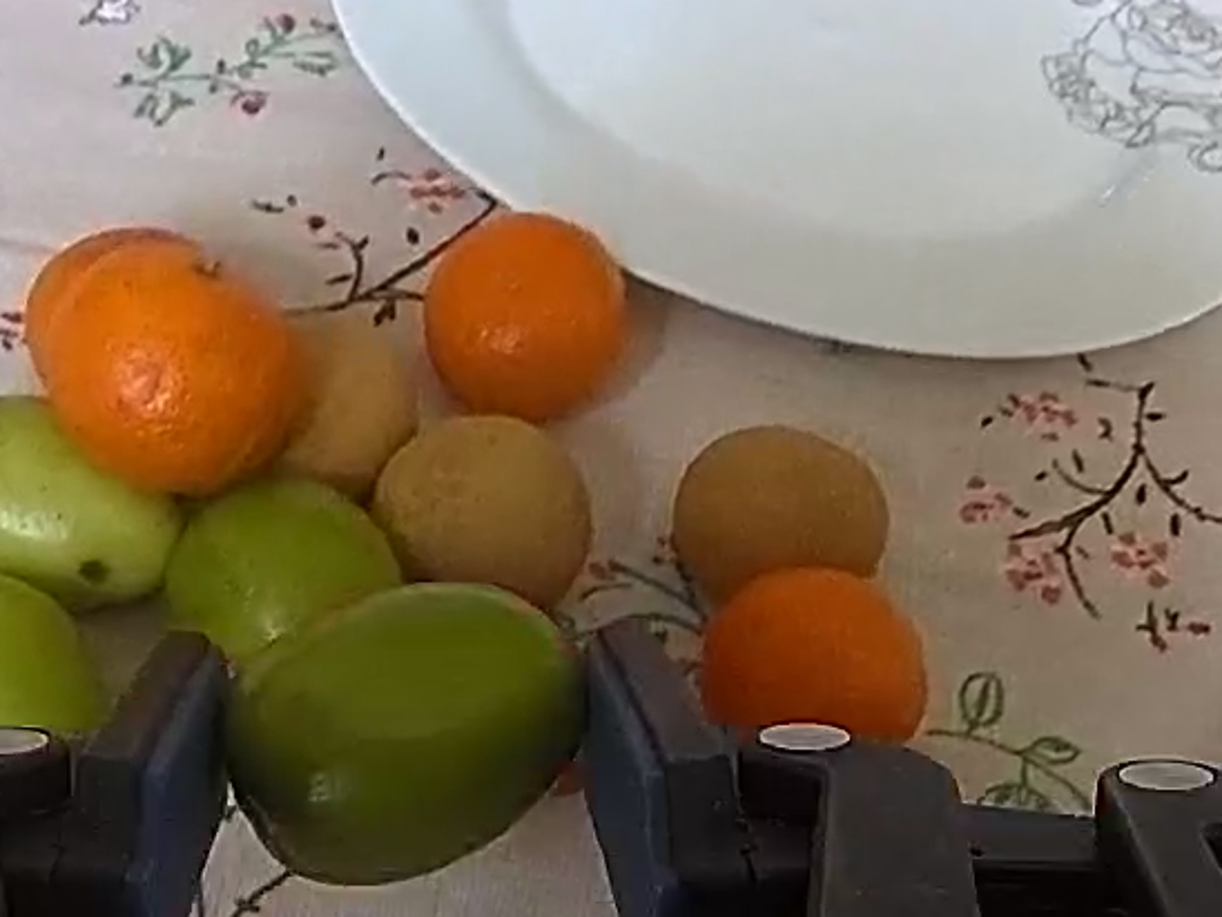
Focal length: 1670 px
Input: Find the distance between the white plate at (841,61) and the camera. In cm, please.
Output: Somewhere near 32.9 cm.
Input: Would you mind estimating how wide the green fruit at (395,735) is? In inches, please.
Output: It measures about 1.2 in.
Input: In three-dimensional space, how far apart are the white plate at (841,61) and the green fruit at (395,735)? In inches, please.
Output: Just about 9.0 in.
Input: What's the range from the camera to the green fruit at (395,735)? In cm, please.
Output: Around 13.3 cm.
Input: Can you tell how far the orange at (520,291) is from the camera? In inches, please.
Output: 9.7 in.
